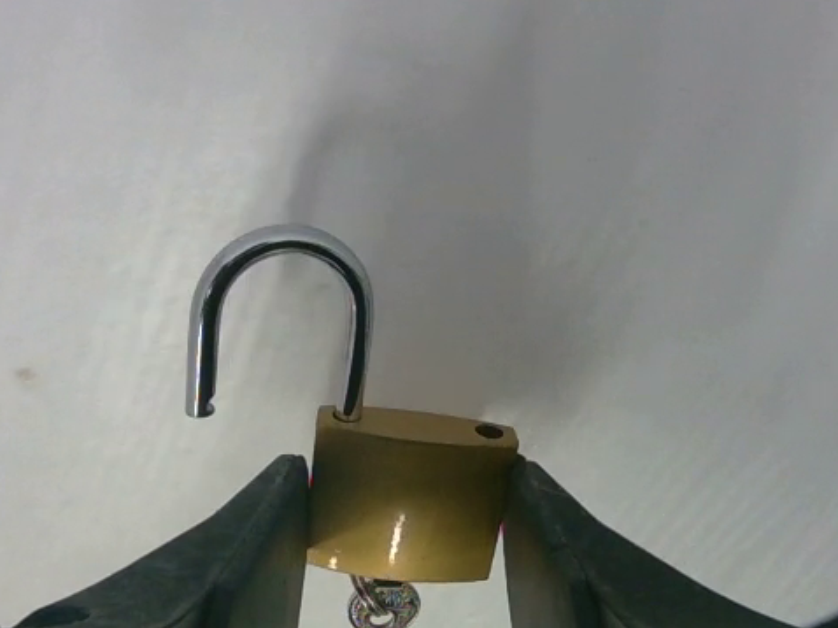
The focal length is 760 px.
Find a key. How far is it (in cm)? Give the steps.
Position in the image: (383, 607)
Endpoints: (347, 604), (417, 613)
Size in pixels = sqrt((417 - 347)^2 + (613 - 604)^2) = 71 px
True size ≈ 1.4 cm
Distance = focal length * true size / size in pixels = 760 * 1.4 / 71 = 15.0 cm
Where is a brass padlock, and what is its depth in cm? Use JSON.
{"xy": [407, 518], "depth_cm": 14.0}
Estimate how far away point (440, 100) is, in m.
0.141
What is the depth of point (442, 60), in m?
0.138
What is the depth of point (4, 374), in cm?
16.4
